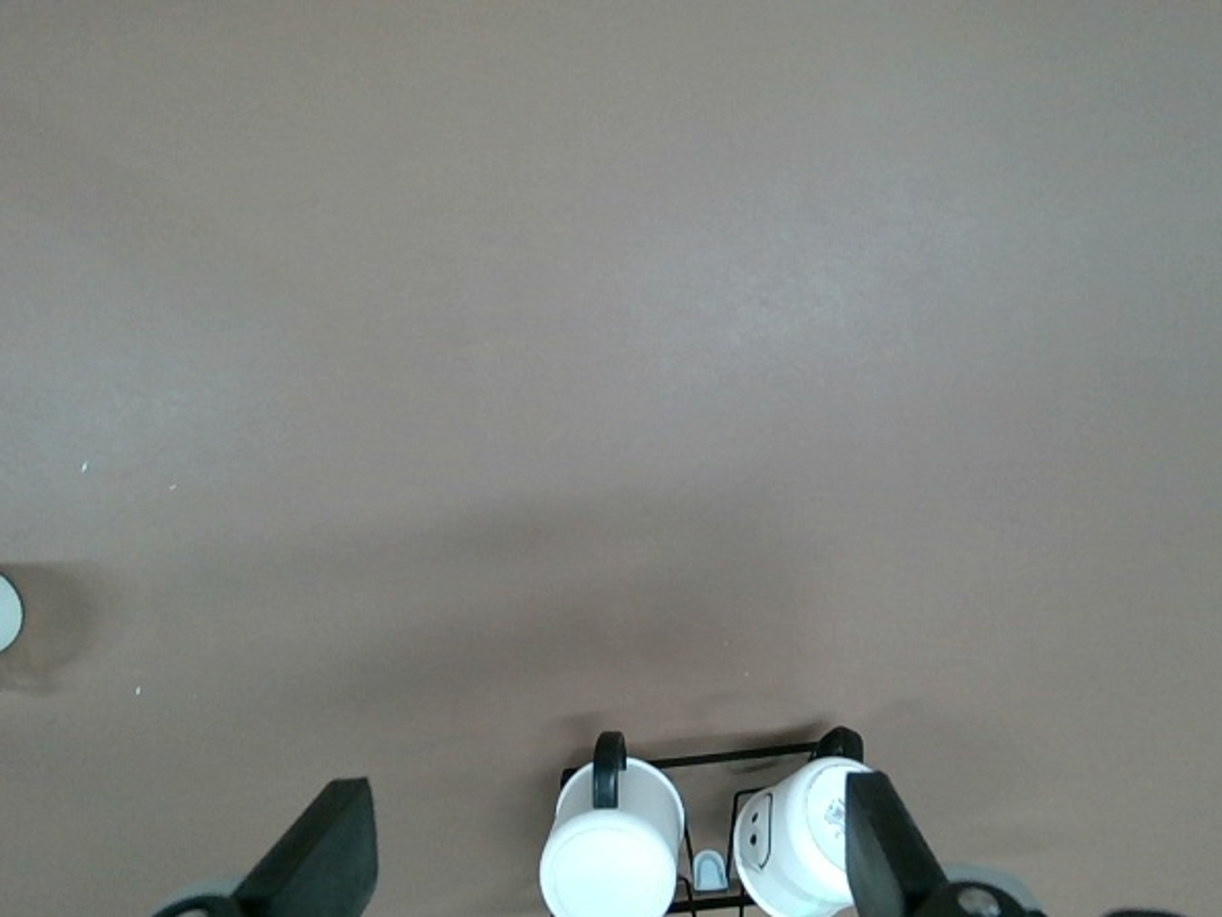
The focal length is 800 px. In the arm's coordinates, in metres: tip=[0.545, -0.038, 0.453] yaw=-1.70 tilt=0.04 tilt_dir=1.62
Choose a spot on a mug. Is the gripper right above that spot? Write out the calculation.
Mug: at (611, 850)
Where the gripper would land: (668, 502)
Gap right in the image ≈ -0.034 m
Gap up in the image ≈ -0.194 m
Image right, in the arm's axes = (cos(yaw), sin(yaw)) = (cos(-1.70), sin(-1.70)) = (-0.129, -0.992)
Image up, in the arm's axes = (-sin(yaw), cos(yaw)) = (0.992, -0.129)
Move = gap right * image right + gap up * image up = -0.034 * (-0.129, -0.992) + (-0.194) * (0.992, -0.129) = (-0.188, 0.059) m
Target = tip + move = (0.545, -0.038) + (-0.188, 0.059) = (0.357, 0.021) m
Distance to move = sqrt((-0.188)^2 + 0.059^2) = 0.197 m
Lined up (within 0.02 m)? 0.197 >= 0.02, so no
